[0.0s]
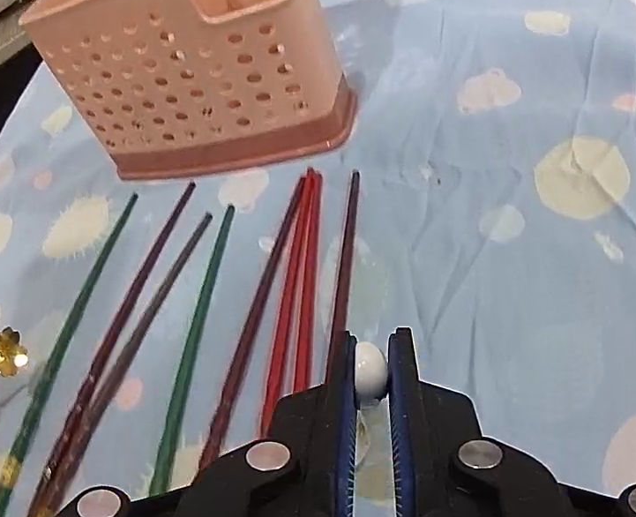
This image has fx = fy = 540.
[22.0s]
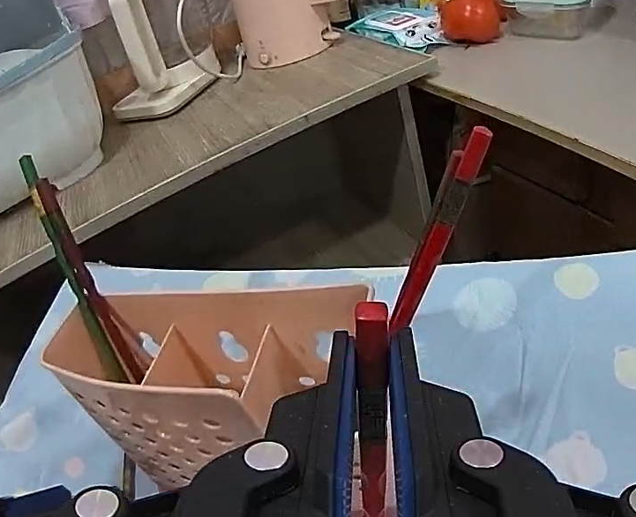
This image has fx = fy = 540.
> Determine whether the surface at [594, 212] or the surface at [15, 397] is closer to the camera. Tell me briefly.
The surface at [15, 397] is the nearer one.
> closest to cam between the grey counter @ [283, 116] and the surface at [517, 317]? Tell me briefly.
That would be the surface at [517, 317].
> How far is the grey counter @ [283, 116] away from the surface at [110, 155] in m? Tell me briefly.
Approximately 0.266 meters.
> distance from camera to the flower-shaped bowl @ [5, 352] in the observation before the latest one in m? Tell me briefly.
Looks like 0.281 meters.
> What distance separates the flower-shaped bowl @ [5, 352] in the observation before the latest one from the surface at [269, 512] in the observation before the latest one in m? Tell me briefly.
0.275 meters or so.
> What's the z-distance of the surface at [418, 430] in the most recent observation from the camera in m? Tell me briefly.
Maybe 0.089 meters.
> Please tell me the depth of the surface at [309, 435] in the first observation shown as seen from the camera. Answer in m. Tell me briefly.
It's about 0.084 meters away.
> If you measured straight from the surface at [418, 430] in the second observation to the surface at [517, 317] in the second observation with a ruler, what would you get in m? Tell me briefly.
approx 0.306 meters
